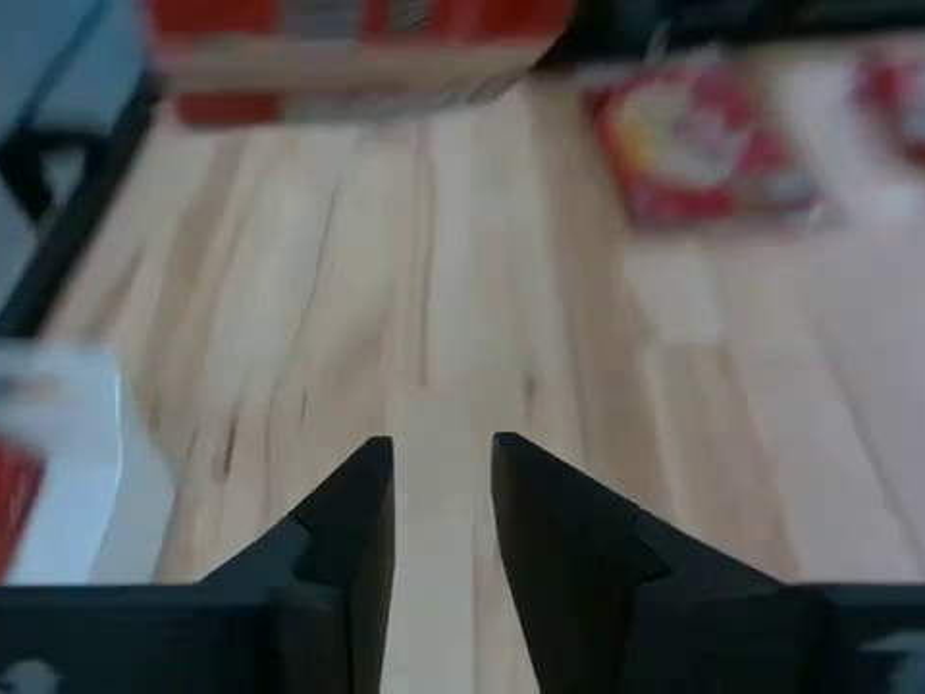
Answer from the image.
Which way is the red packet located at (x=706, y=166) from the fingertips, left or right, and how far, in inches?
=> 7.6 inches to the right
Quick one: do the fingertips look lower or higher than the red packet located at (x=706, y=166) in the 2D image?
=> lower
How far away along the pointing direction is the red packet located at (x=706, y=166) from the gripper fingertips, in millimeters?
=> 312 millimeters
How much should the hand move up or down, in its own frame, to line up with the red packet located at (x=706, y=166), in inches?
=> 1.3 inches up
